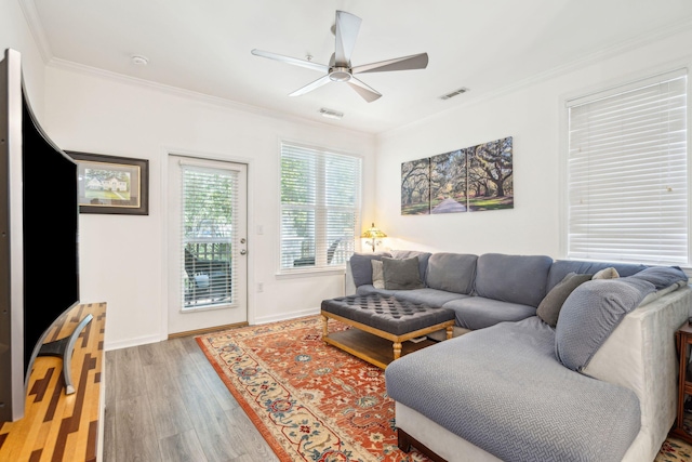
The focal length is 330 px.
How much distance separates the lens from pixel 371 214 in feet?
17.1

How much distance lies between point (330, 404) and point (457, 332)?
4.57ft

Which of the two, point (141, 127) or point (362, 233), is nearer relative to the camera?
point (141, 127)

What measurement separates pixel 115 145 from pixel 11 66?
2.84 meters

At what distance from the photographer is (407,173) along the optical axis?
467cm

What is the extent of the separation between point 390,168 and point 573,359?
12.4 feet

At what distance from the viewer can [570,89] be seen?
121 inches

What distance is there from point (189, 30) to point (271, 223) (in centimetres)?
220

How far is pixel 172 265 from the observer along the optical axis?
3568mm

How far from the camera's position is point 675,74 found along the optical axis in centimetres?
252

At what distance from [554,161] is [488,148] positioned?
708mm

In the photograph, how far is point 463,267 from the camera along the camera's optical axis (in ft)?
11.9

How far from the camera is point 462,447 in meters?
1.40

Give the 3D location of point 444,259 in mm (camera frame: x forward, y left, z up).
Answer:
(3822, -1140, -324)

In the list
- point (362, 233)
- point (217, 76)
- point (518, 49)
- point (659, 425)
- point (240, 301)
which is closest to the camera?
point (659, 425)

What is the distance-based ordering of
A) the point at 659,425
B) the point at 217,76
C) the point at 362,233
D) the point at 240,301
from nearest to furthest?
the point at 659,425 → the point at 217,76 → the point at 240,301 → the point at 362,233

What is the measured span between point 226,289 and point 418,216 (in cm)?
263

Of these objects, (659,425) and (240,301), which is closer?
(659,425)

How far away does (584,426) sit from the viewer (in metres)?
1.14

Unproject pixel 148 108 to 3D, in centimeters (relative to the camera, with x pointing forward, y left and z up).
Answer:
(340, 202, 125)

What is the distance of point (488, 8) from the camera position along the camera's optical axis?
226 centimetres

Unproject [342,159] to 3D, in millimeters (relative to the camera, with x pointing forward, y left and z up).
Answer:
(4887, 56, 1051)
